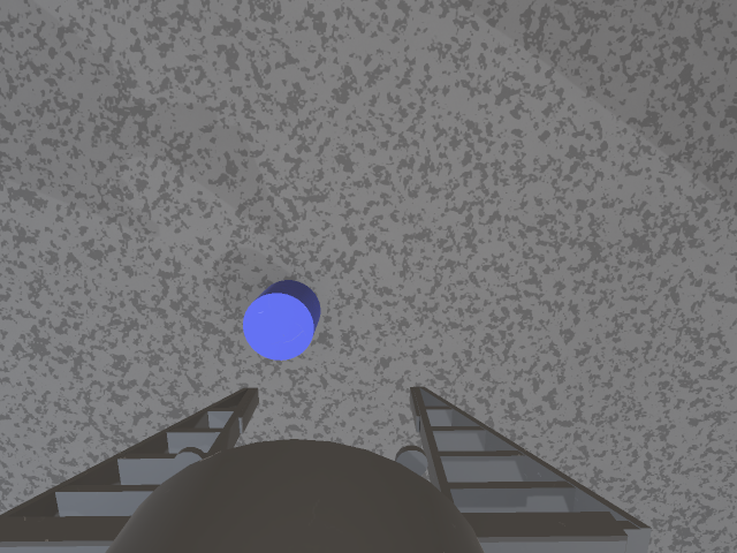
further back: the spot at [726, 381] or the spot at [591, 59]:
The spot at [726, 381].
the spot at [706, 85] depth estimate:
0.171m.
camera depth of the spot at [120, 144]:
0.176m.
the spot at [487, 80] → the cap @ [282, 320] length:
0.136m.
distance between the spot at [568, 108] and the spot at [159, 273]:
0.201m.
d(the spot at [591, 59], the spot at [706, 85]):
0.052m.
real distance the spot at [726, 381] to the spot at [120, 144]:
0.314m.
